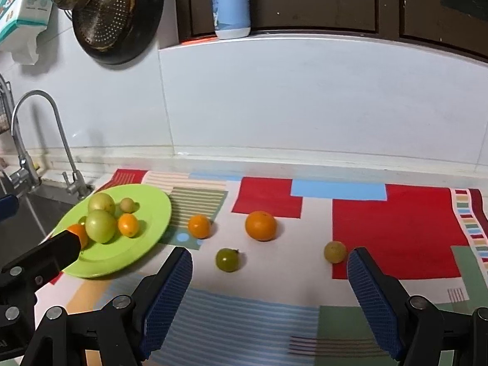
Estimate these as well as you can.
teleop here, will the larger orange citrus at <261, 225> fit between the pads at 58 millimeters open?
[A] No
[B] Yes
B
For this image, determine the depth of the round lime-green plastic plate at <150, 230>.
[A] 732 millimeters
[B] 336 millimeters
B
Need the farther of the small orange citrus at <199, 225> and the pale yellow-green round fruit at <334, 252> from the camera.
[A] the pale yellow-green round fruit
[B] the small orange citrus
B
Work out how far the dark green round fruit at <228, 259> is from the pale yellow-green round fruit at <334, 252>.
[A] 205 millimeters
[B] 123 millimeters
B
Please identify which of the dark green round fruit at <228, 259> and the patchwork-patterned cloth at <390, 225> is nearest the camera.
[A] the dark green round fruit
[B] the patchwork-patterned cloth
A
